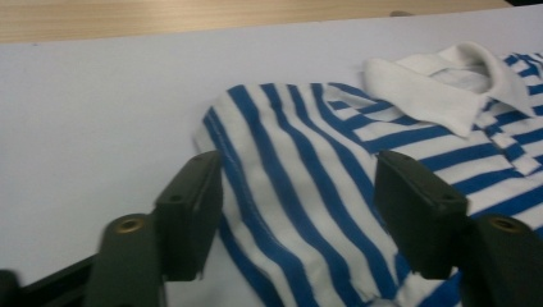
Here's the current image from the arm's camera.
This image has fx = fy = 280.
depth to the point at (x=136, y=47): 17.5 cm
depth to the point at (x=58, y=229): 10.7 cm
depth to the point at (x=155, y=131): 14.2 cm
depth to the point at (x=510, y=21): 31.9 cm
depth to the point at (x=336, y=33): 23.0 cm
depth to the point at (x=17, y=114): 13.2 cm
